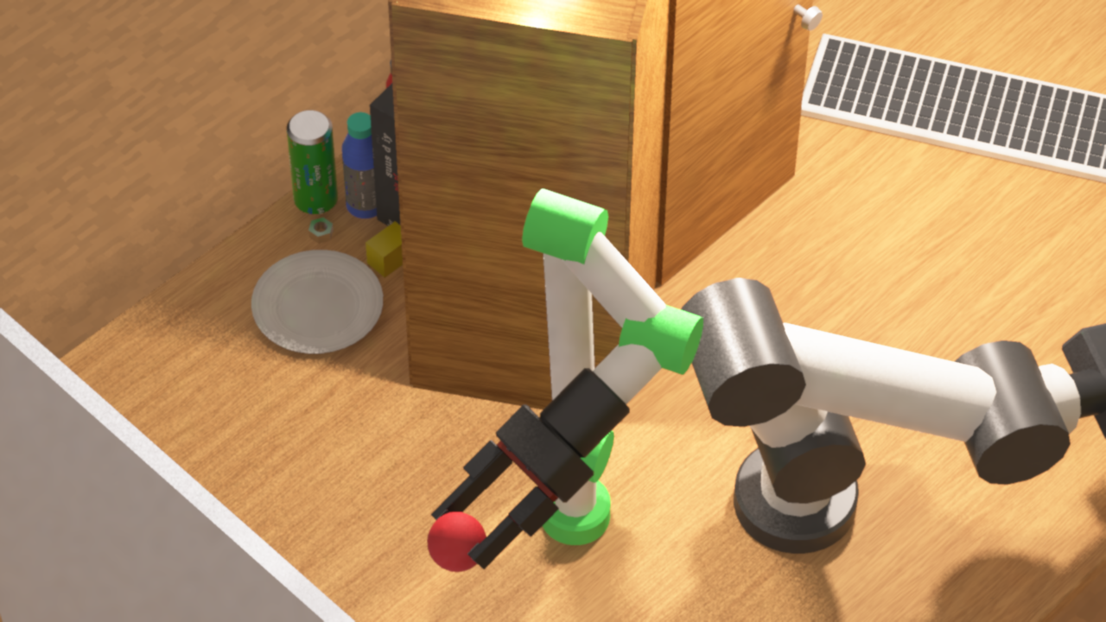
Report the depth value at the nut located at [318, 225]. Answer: 11.6 feet
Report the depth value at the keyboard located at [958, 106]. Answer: 11.9 feet
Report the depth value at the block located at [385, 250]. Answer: 11.3 feet
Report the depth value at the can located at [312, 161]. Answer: 11.4 feet
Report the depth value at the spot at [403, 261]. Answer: 10.5 feet
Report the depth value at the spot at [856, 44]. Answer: 12.1 feet
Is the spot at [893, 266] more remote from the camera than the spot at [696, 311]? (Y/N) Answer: Y
